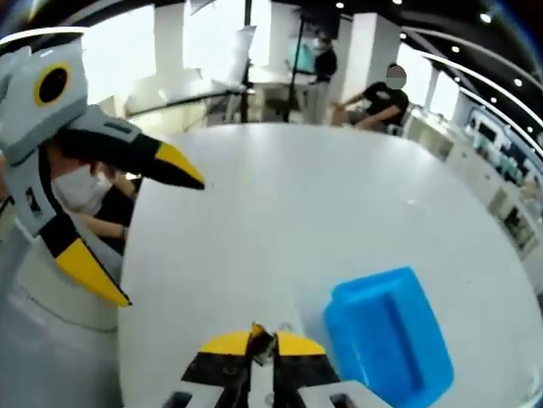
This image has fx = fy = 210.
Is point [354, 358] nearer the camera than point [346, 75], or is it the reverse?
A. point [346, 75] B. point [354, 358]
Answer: B
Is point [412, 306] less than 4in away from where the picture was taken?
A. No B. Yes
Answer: A
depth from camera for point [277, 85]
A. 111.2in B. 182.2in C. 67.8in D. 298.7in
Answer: C
